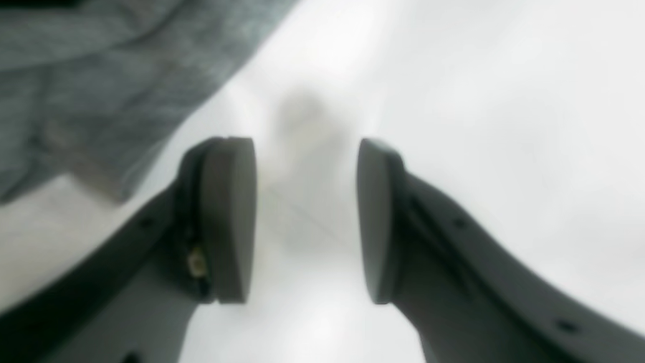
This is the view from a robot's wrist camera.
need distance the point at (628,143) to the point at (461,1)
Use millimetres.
78 millimeters
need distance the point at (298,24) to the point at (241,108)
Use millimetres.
41 millimeters
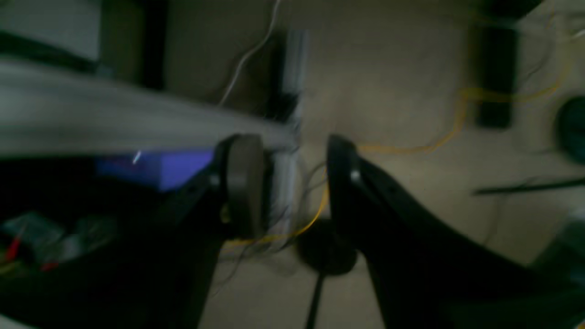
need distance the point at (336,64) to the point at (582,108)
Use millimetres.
391 millimeters
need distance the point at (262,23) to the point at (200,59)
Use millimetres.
110 millimeters
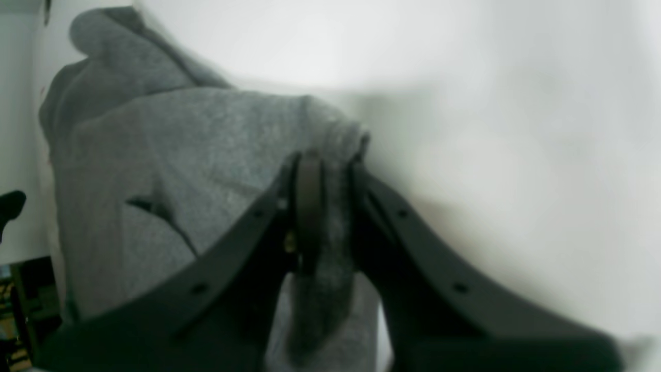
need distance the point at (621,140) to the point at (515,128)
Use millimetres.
24 millimeters
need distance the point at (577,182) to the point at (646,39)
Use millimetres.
38 millimeters
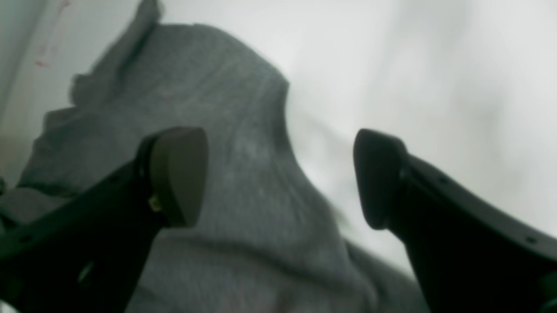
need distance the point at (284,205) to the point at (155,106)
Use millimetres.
235 millimeters
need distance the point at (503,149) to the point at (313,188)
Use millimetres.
135 millimeters
